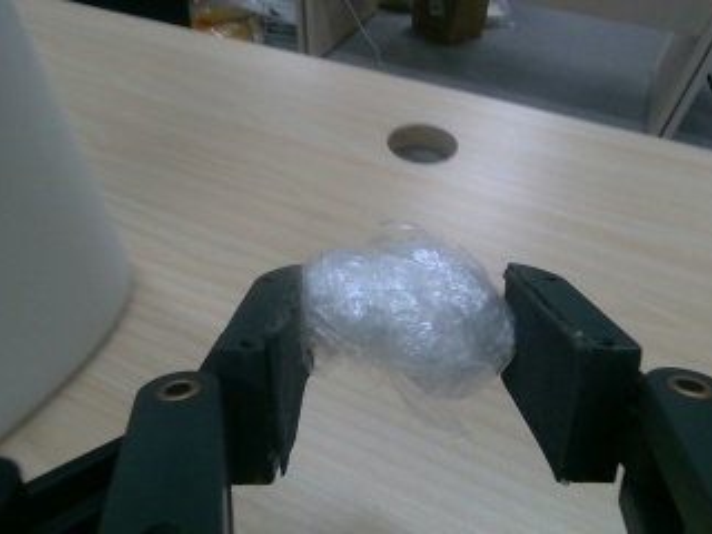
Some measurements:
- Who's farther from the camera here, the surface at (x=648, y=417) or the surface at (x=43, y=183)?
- The surface at (x=43, y=183) lies farther out.
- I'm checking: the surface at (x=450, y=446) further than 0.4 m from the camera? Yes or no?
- no
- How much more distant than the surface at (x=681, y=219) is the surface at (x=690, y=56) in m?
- Approximately 0.928 m.
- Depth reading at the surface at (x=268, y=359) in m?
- 0.073 m, roughly.
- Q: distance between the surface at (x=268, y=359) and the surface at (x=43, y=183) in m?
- Roughly 0.149 m.
